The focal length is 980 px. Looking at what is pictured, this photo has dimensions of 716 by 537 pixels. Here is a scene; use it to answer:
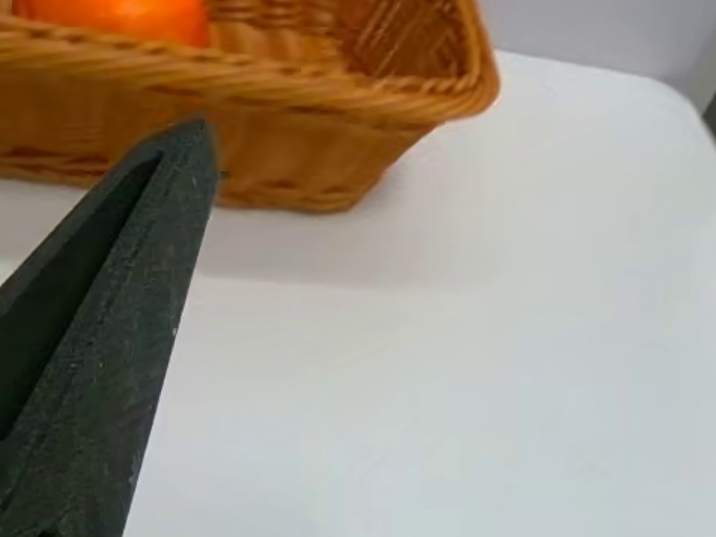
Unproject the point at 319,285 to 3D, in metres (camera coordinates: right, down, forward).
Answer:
(-0.014, 0.006, 0.396)

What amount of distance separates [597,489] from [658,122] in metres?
0.274

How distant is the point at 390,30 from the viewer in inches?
18.32

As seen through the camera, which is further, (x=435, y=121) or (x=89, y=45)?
(x=435, y=121)

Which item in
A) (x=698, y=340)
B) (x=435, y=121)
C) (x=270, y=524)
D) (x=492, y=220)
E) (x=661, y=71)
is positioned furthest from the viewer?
(x=661, y=71)

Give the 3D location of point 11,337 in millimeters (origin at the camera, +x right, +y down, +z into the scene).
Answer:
(-29, 6, 89)

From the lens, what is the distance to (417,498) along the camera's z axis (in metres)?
0.335

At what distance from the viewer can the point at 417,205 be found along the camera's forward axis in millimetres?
446

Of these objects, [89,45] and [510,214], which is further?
[510,214]

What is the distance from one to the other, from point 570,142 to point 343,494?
10.25 inches

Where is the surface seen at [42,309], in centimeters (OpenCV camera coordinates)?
(-2.8, 0.3, 9.3)

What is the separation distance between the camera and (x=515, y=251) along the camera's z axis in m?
0.438

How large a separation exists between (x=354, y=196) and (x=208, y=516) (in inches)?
6.01

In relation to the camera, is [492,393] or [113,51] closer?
[113,51]

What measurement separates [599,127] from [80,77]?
30.3cm

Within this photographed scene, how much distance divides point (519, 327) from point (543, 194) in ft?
0.316

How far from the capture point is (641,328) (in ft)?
1.379

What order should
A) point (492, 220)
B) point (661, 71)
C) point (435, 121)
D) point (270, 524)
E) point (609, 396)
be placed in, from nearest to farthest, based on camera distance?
point (270, 524) < point (435, 121) < point (609, 396) < point (492, 220) < point (661, 71)

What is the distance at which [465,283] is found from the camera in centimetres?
41.6

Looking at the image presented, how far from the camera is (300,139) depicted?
0.373 meters

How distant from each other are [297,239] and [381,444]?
0.102 m

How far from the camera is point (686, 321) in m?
0.430

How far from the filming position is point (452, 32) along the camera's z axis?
40.5cm
